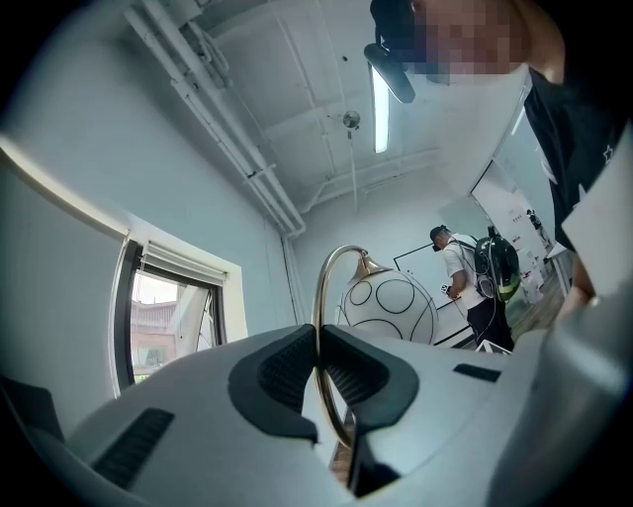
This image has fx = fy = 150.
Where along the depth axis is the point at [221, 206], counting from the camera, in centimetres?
118.0 cm.
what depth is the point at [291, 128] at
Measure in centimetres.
Roughly 165.5 cm from the viewpoint.
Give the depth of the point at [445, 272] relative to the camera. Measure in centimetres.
177.0 cm from the camera.
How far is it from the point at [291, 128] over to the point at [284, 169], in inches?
Around 26.8 in, point to point.
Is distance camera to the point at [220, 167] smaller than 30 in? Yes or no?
No.
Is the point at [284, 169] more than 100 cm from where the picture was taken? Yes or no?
Yes.
